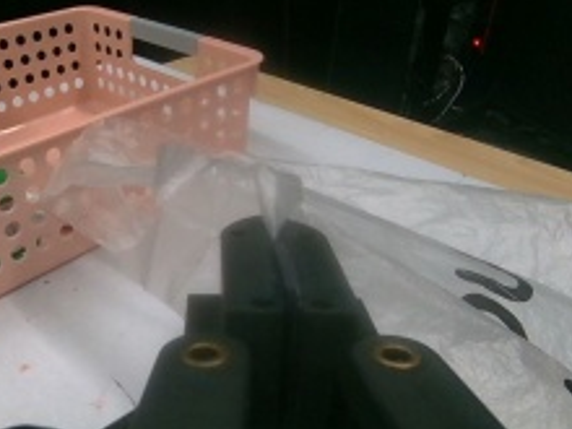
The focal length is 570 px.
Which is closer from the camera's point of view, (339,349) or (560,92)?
(339,349)

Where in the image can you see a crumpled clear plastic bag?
[516,263]

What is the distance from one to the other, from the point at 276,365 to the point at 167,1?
1381 mm

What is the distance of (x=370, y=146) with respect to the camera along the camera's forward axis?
456 mm

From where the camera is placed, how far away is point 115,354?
256 millimetres

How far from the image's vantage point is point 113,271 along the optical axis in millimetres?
307

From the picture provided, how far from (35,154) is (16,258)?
0.059m

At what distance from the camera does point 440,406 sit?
6.2 centimetres

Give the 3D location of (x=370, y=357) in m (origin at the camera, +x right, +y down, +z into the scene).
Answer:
(0.010, 0.018, 0.071)

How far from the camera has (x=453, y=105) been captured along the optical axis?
1965 millimetres

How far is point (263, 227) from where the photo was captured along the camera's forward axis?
112mm

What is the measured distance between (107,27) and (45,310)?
284mm

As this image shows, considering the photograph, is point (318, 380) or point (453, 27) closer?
point (318, 380)

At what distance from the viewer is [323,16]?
1.400 metres

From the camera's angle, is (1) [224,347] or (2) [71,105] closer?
(1) [224,347]

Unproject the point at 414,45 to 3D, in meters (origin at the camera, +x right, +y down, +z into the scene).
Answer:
(0.369, -0.492, 1.736)

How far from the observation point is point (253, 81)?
1.227ft
